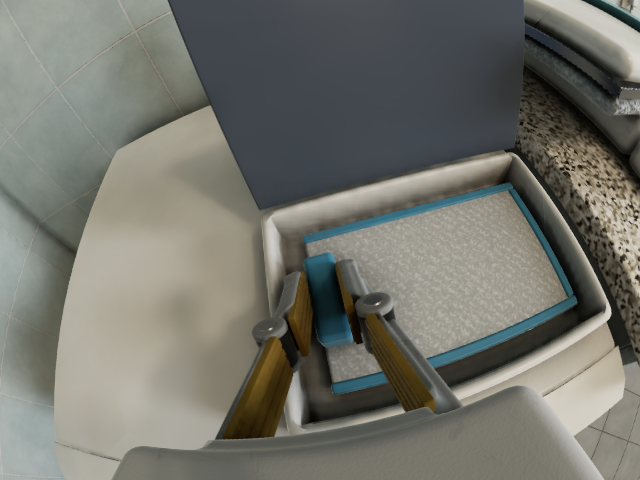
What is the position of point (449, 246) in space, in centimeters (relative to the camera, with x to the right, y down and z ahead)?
(9.6, 0.5, 19.7)

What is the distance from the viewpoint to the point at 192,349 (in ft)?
0.704

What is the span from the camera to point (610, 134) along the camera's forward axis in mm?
191

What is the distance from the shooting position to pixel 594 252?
175 mm

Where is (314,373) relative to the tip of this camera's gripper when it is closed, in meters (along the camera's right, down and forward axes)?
(-0.007, 0.061, 0.017)

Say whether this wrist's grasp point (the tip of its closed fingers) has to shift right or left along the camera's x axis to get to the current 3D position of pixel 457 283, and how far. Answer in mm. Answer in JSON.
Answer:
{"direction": "right", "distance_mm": 93}

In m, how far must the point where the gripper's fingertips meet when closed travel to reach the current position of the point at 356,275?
0.026

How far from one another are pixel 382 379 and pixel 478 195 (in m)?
0.165

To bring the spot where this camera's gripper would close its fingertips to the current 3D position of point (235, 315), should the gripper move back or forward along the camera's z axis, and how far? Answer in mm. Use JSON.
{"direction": "forward", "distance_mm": 55}

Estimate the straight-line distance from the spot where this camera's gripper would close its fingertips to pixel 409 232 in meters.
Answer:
0.086

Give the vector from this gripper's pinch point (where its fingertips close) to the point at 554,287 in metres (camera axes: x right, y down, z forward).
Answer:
(0.172, 0.002, -0.009)

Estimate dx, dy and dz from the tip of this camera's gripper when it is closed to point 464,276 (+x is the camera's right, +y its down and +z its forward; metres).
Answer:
(0.099, -0.007, 0.013)

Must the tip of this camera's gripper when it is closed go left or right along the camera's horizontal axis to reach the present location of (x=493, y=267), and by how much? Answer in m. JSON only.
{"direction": "right", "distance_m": 0.123}

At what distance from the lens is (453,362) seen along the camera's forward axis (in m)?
0.170

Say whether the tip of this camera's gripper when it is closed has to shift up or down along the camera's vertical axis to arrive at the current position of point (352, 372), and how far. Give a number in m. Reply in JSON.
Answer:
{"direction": "down", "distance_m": 0.050}

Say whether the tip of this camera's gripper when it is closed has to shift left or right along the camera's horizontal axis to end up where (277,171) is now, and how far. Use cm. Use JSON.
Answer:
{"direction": "left", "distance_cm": 3.4}

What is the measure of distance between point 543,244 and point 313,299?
0.184m

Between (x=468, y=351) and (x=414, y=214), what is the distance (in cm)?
11.2

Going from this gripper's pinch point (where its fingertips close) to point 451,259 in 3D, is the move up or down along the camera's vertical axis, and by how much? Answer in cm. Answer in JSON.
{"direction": "up", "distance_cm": 1.9}

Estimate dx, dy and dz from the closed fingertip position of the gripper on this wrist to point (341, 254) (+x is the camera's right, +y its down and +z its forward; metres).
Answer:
(0.013, -0.022, 0.042)
